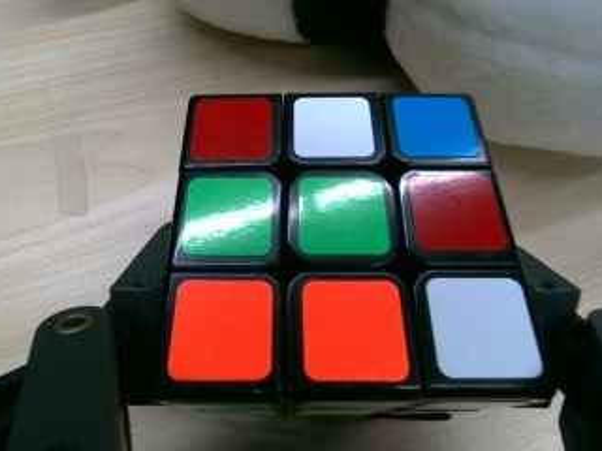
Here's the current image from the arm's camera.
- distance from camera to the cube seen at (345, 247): 6.2 centimeters.
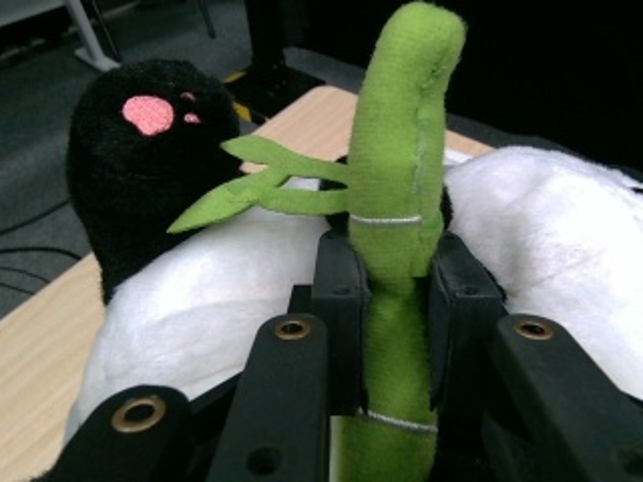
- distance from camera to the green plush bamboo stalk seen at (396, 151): 8.2 centimeters.
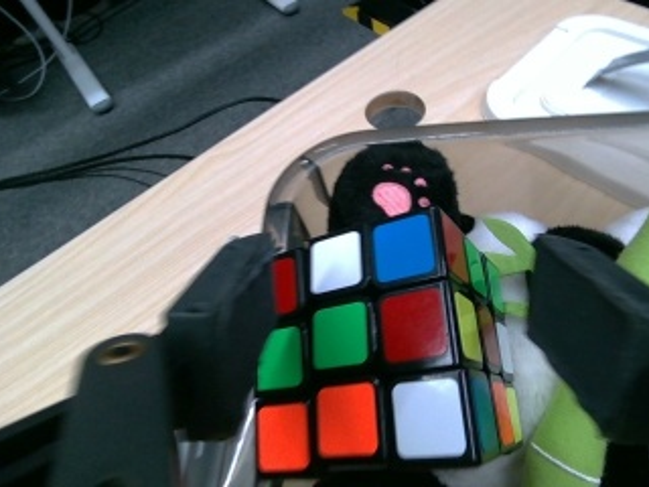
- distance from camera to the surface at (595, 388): 6.9 centimeters.
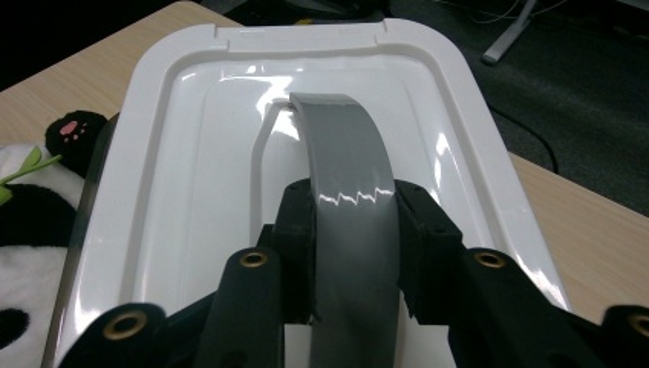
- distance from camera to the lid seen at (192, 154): 18.8 centimeters.
